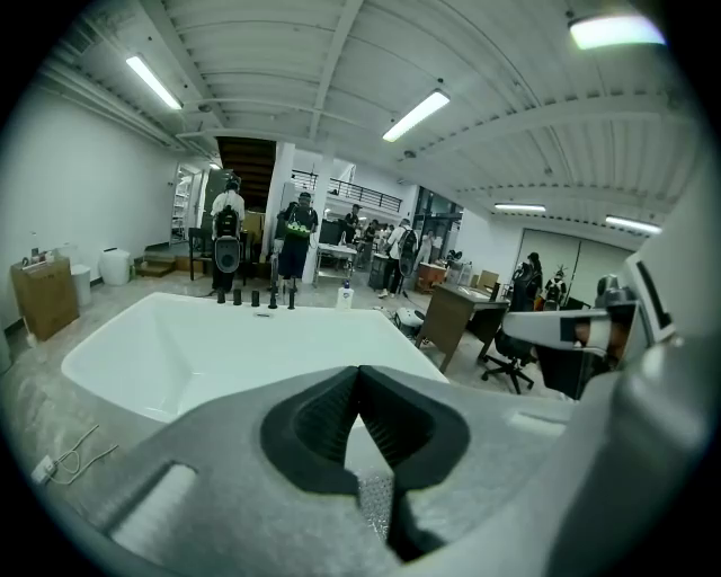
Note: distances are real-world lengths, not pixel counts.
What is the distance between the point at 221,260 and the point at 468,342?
3.508 m

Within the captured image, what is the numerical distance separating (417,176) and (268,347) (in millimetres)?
4279

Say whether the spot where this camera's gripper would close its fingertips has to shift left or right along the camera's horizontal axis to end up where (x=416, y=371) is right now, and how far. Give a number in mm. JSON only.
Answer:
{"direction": "right", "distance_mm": 228}

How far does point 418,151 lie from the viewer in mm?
2582

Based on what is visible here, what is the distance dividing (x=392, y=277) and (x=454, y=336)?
2.196 meters

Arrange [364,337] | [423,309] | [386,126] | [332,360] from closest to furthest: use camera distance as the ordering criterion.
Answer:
[332,360]
[364,337]
[386,126]
[423,309]

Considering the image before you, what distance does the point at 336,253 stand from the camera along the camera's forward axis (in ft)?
10.279

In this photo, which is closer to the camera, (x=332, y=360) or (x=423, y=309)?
(x=332, y=360)

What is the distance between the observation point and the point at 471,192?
357.9cm

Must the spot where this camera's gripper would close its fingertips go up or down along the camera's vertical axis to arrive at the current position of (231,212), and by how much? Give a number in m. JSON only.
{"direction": "up", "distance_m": 0.970}

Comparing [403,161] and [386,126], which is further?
[403,161]

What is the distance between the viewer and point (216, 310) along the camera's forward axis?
0.740 m

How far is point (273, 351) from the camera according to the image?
0.620m

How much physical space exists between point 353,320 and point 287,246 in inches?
70.79

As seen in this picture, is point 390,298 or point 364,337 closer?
point 364,337

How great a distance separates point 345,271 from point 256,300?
2.922m

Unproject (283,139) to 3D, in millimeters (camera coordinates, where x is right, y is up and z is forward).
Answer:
(-1368, 2610, 2366)

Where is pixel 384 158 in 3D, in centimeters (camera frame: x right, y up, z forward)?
(52.2, 263.3, 307.6)

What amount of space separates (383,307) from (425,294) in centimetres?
179.9

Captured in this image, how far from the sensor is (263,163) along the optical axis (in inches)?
118.70

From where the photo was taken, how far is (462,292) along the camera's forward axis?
1.433 meters

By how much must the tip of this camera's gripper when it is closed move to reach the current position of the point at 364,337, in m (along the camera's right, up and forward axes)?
(0.016, -0.218, 0.738)

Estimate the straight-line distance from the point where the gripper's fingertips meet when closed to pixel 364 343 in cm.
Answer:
73.1

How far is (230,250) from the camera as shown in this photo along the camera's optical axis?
1915mm

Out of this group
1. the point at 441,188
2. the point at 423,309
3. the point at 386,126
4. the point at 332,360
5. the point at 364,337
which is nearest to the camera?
the point at 332,360

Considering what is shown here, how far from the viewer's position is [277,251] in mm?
2512

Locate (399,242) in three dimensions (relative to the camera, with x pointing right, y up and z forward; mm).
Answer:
(729, 765, 3049)
